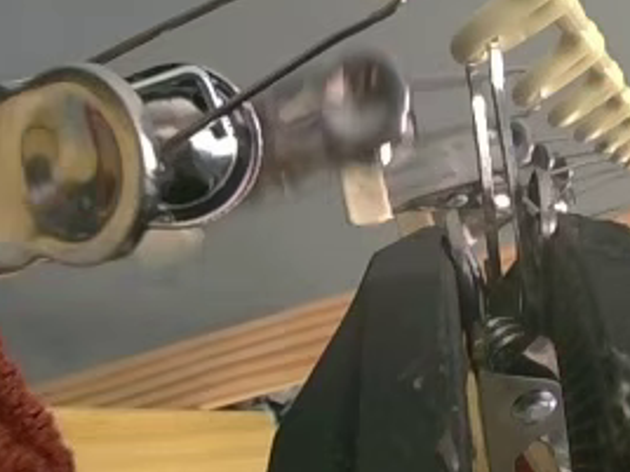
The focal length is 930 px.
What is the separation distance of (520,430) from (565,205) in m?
0.030

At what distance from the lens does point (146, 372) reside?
0.573m

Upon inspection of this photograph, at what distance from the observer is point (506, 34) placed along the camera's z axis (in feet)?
0.399

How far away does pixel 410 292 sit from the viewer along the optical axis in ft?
0.284

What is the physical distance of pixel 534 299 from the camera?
0.325 feet

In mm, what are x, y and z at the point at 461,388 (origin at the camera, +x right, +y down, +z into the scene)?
(12, 12, 74)

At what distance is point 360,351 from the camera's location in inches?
3.18

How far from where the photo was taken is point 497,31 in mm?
120

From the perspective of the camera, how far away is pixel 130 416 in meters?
0.501

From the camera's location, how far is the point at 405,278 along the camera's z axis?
0.090m

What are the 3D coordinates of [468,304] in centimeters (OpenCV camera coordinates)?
(1.7, 0.7, 10.2)

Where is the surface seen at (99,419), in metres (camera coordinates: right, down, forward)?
(-0.104, 0.089, 0.473)

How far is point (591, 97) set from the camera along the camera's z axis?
0.571 feet
